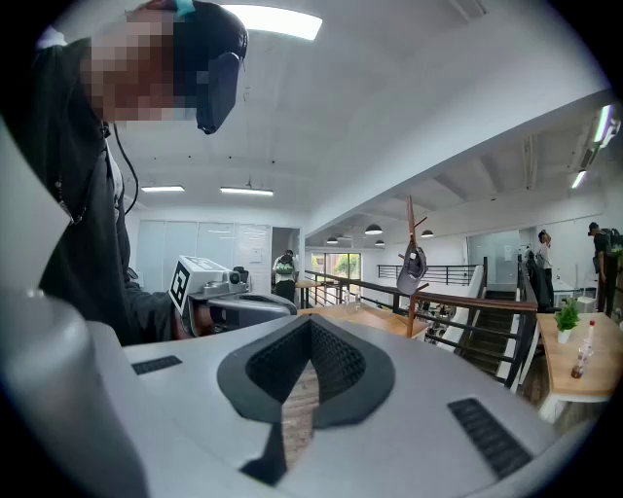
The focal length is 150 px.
Please tell me the depth of point (388, 213) as seen from the camera. In feet, please. 15ft.
Between point (430, 176) and point (436, 220), which is at greater depth? Point (436, 220).
Estimate how far point (434, 160) lies from point (388, 213) in the physical scene. In feet, please. 12ft.
Of the two, point (268, 259) and point (365, 312), which is closest to the camera? Point (365, 312).
Camera distance of point (271, 277) (feet)? 15ft.
How far does point (271, 277) sit from point (268, 259) (feet)? 2ft.
How far back from the lens is point (434, 160) (feet)? 3ft.
I'm wondering how far point (436, 220) is from point (430, 176). In feet, please. 16ft.
